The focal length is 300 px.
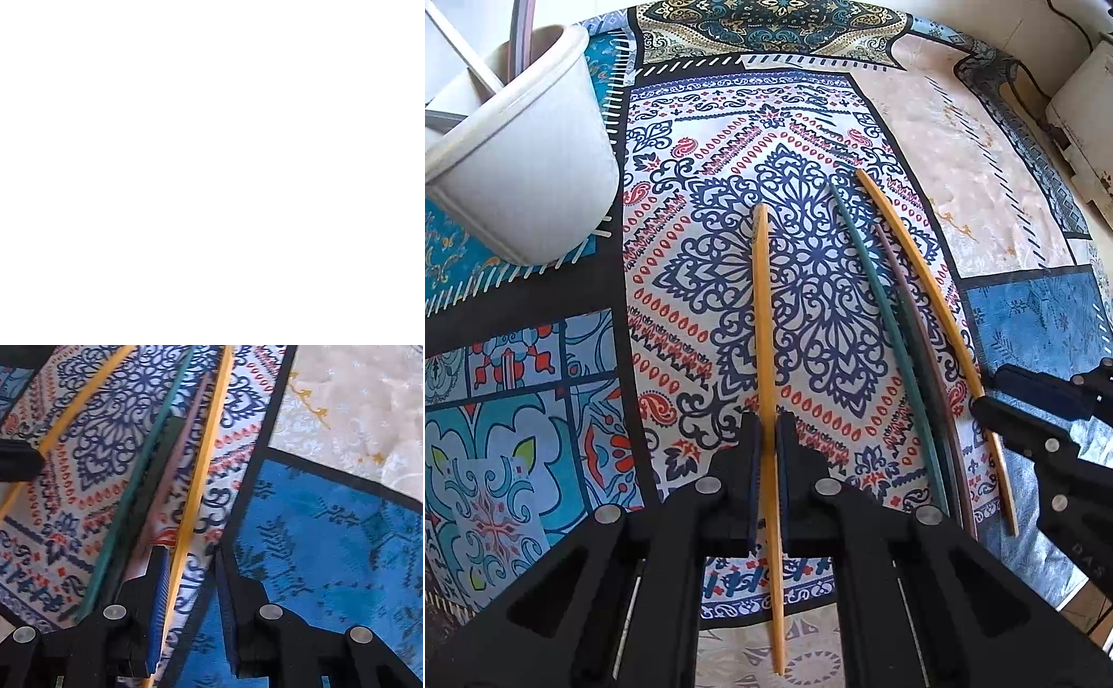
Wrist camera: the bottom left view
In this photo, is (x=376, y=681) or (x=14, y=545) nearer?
(x=376, y=681)

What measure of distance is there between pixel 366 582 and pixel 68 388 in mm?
207

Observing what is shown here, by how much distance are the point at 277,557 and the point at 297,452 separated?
0.053 meters

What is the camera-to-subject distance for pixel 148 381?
16.0cm

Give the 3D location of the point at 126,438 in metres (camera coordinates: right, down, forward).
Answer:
(-0.046, -0.042, 0.150)

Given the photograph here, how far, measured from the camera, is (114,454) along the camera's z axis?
5.84 inches

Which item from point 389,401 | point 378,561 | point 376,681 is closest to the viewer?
point 376,681

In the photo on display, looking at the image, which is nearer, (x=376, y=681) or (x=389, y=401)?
(x=376, y=681)

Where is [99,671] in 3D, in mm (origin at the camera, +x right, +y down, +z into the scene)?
(-25, 36, 57)

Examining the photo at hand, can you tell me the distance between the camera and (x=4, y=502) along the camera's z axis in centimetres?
14.6

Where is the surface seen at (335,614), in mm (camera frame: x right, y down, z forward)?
(56, 45, 121)

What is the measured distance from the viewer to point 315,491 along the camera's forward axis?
0.136 m

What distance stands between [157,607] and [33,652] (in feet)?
0.127

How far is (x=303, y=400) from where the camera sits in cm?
14.9

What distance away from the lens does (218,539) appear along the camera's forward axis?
13.3 cm

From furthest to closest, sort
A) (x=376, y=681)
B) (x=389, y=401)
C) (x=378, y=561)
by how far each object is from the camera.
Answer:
1. (x=389, y=401)
2. (x=378, y=561)
3. (x=376, y=681)

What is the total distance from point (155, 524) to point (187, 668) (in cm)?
6.9

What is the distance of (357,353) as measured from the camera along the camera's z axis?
156 millimetres

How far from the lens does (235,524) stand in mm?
135

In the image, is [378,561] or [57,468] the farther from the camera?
[57,468]

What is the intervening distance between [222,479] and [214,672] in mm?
90

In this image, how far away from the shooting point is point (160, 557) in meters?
0.105

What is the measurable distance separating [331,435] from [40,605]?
0.577 ft
